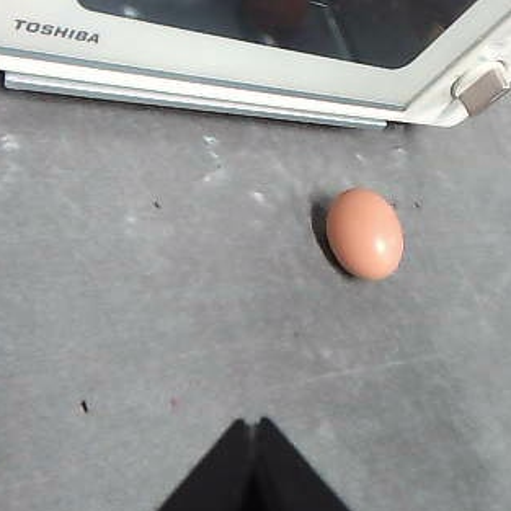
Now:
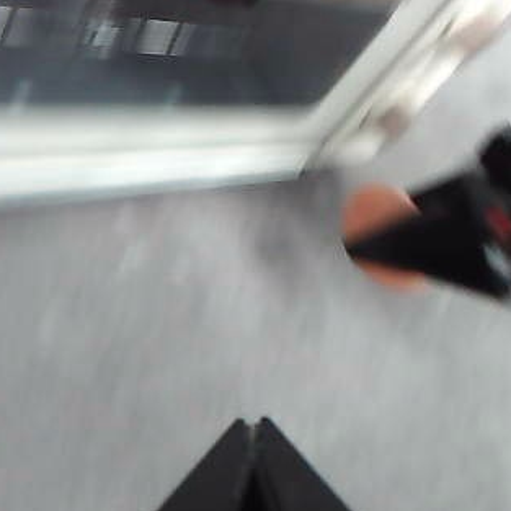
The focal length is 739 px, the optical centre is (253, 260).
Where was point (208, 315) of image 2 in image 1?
[280, 239]
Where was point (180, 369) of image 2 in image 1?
[248, 281]
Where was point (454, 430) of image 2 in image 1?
[501, 395]
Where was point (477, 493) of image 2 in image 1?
out of view
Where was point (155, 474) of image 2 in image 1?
[214, 368]
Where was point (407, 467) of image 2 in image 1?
[450, 418]
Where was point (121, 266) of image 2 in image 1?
[206, 178]
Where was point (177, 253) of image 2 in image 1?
[258, 177]
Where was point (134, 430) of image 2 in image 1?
[200, 325]
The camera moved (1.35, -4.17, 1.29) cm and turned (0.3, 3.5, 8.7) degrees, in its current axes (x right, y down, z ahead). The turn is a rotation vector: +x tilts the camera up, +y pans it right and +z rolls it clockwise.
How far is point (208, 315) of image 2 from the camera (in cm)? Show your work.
Same point in image 1: (280, 239)
Lens distortion: small
Without the rotation = (280, 239) rotated by (-0.3, -3.5, -8.7) degrees = (232, 242)
Parallax in y = 242 - 315 = -73 px
Pixels from centre = 242 - 260 = -18 px
Depth = (focal length * move down - pixels from centre * move ahead) / parallax = (739 * (-4.17) - (-18) * 1.29) / (-73) = (-3081.63 - (-23.22)) / (-73) = -3058.41 / (-73) = 41.9 cm
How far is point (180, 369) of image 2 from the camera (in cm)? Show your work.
Same point in image 1: (248, 281)
Lens distortion: small
Without the rotation = (248, 281) rotated by (-0.3, -3.5, -8.7) degrees = (206, 289)
Parallax in y = 289 - 369 = -80 px
Pixels from centre = 289 - 260 = 29 px
Depth = (focal length * move down - pixels from centre * move ahead) / parallax = (739 * (-4.17) - 29 * 1.29) / (-80) = (-3081.63 - 37.41) / (-80) = -3119.04 / (-80) = 39.0 cm
